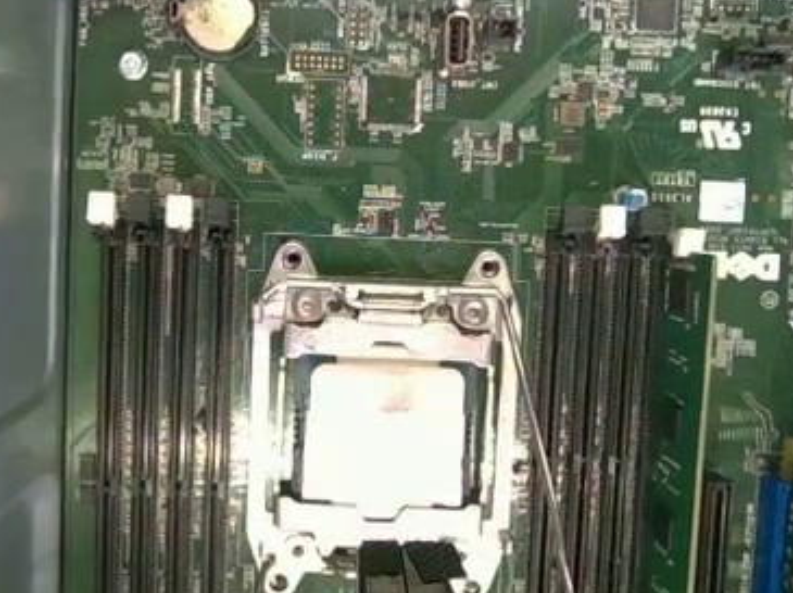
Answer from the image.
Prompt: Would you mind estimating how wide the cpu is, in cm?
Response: 4.6 cm

